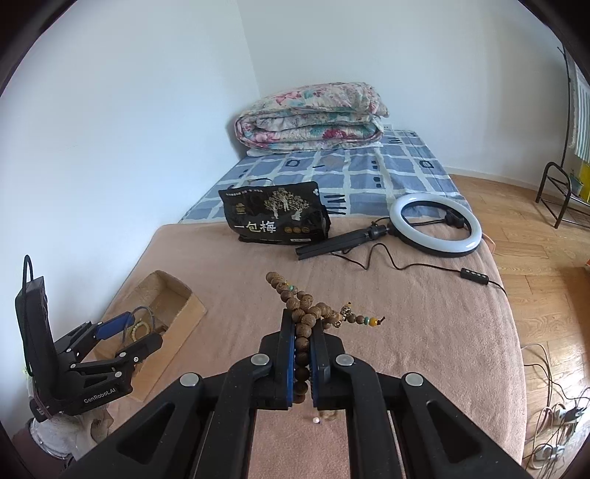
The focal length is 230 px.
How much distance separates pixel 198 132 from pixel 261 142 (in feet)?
1.100

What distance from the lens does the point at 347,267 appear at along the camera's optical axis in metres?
0.456

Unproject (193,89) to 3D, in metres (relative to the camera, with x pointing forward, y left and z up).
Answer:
(0.720, 0.456, 0.736)

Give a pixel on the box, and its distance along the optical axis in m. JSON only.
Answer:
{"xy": [177, 287], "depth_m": 0.455}

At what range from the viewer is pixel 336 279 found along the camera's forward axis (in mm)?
439

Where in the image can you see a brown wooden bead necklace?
[304,313]

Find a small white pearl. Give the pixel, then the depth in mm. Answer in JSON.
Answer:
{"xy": [315, 420], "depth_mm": 255}

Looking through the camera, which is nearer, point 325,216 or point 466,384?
point 466,384

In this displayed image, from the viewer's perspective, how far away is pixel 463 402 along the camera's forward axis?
215 millimetres

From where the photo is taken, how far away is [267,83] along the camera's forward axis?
1.201m

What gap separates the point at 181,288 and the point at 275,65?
1485 millimetres

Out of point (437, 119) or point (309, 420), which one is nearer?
point (309, 420)

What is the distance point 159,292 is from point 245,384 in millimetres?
531

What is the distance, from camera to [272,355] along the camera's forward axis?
81 millimetres

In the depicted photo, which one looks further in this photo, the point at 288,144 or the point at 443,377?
the point at 288,144

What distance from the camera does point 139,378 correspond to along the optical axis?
0.281 m

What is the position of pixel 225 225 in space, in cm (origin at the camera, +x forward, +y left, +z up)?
(64.2, 21.1, 9.0)

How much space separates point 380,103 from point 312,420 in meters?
1.148

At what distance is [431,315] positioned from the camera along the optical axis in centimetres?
33.8

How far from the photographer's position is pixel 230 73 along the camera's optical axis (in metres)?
0.928
